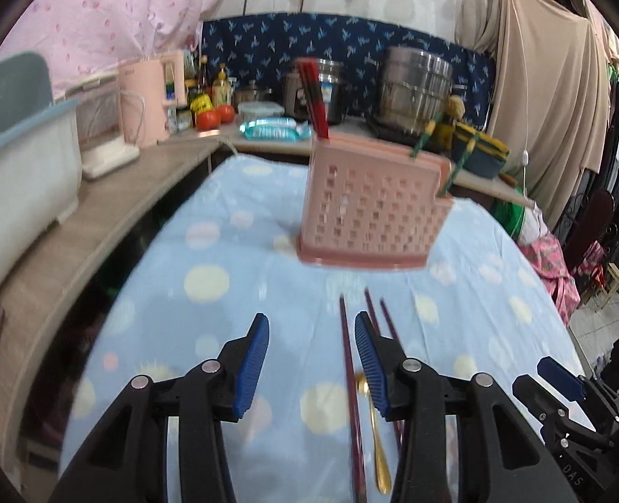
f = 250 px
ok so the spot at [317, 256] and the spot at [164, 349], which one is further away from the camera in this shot The spot at [317, 256].
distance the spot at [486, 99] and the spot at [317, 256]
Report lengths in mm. 1227 millimetres.
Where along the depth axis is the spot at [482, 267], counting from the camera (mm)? 346 millimetres.
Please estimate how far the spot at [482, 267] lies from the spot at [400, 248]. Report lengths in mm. 182 millimetres.
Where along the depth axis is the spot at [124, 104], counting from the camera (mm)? 396 millimetres.
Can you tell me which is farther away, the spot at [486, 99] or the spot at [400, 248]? The spot at [486, 99].
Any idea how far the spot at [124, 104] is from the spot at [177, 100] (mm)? 142 millimetres.
